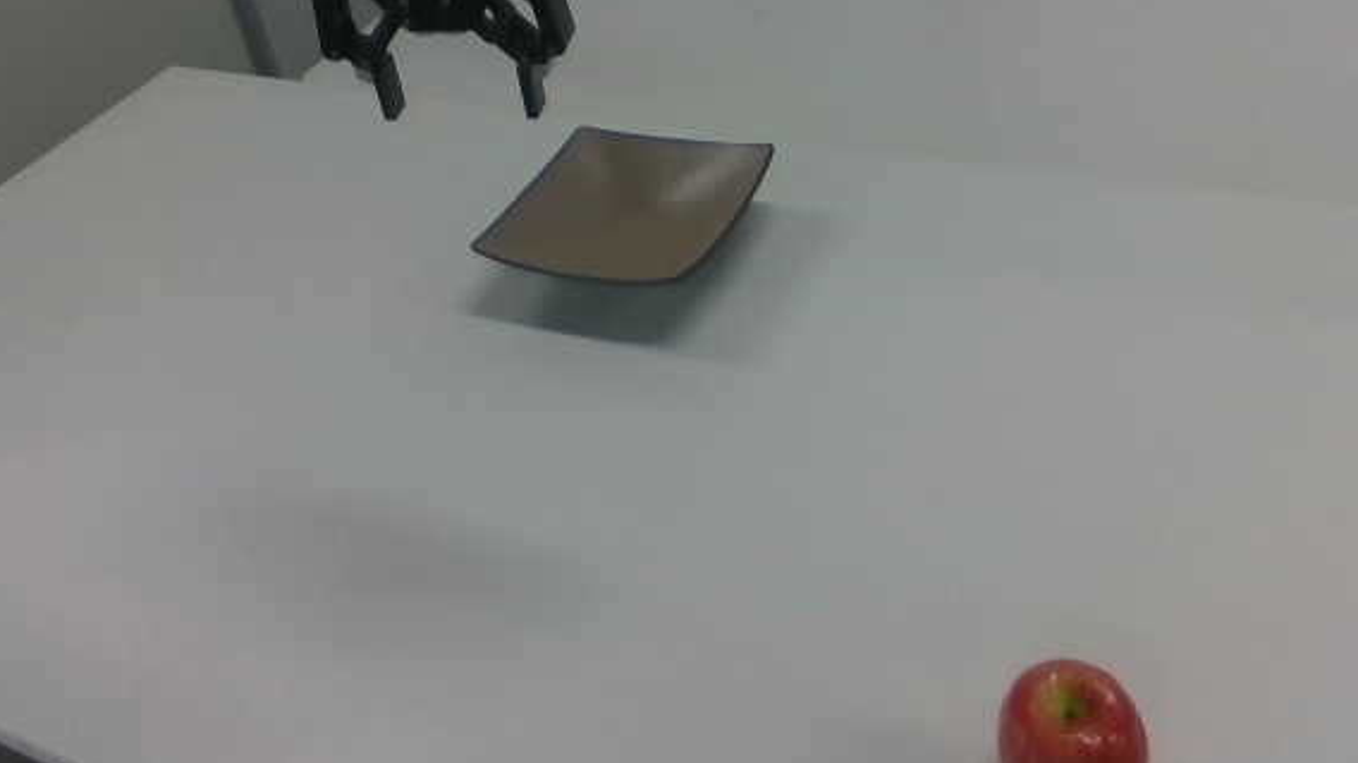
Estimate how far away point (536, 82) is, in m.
0.865
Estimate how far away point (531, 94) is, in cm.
86.6
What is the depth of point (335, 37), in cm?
86.7
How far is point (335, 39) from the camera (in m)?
0.868
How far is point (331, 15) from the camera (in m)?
0.858
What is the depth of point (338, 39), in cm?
86.8
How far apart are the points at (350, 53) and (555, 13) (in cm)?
13.1
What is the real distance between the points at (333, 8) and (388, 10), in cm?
3.7
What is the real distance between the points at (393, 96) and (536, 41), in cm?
10.8
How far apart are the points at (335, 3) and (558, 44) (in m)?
0.135
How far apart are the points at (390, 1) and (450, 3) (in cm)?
3.6
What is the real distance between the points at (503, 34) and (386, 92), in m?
0.095
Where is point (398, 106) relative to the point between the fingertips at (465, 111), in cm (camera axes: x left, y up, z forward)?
4.3, 0.3, 0.8
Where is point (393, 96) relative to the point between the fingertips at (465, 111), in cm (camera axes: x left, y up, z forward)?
4.4, 0.9, 0.1
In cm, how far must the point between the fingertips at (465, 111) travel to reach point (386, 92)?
4.9
